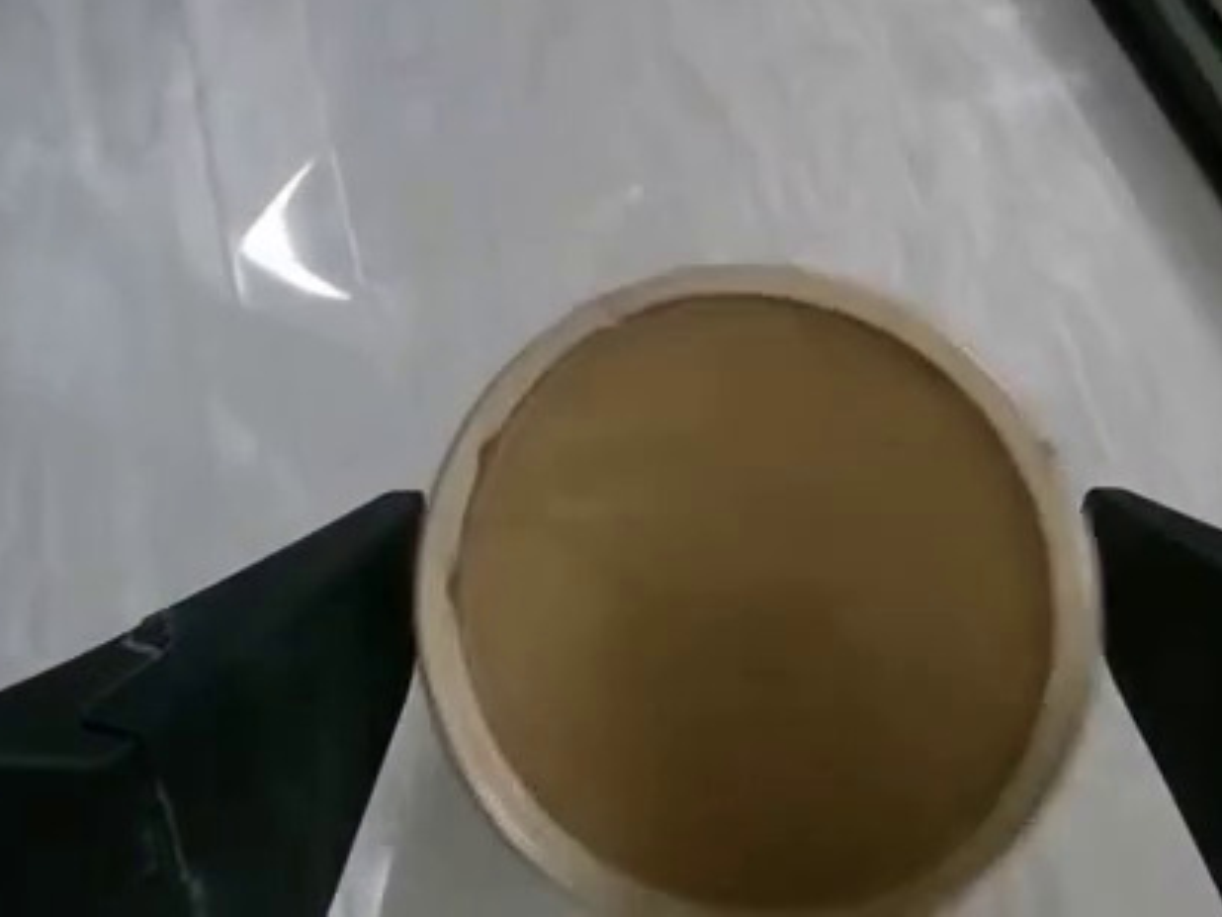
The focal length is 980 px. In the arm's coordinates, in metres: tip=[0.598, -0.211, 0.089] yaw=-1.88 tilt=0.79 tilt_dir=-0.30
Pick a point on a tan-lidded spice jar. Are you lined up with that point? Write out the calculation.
Tan-lidded spice jar: at (751, 577)
Going straight down, the gripper lands at: (778, 548)
Offset right in the image ≈ -0.004 m
Offset up in the image ≈ -0.007 m
Image right, in the arm's axes = (cos(yaw), sin(yaw)) = (cos(-1.88), sin(-1.88)) = (-0.304, -0.953)
Image up, in the arm's axes = (-sin(yaw), cos(yaw)) = (0.953, -0.304)
Move = offset right × image right + offset up × image up = -0.004 × (-0.304, -0.953) + (-0.007) × (0.953, -0.304) = (-0.005, 0.006) m
Goal = tip + move = (0.598, -0.211) + (-0.005, 0.006) = (0.593, -0.205) m
Length of the move = √((-0.005)² + 0.006²) = 0.008 m
Lined up (within 0.02 m)? 0.008 < 0.02, so yes
